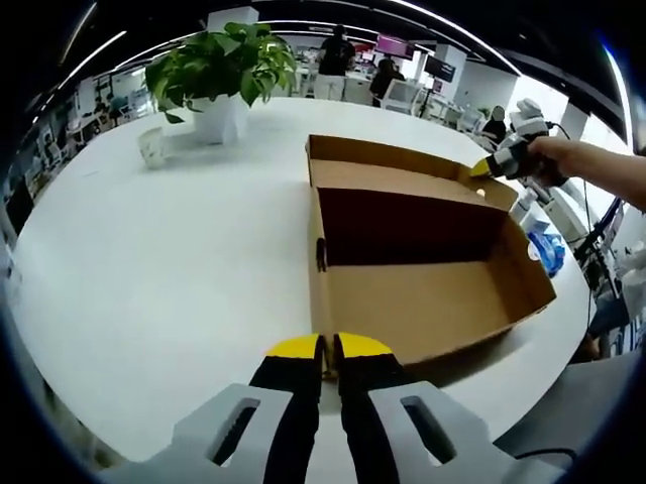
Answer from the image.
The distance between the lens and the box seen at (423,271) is 24.3 centimeters.
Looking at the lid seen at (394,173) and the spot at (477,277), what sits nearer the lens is the spot at (477,277).
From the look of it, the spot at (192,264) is 21.8 centimeters from the camera.
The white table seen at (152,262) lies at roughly 20.6 centimeters from the camera.
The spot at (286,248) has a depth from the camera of 25.5 centimeters.
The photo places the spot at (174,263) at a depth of 21.3 centimeters.
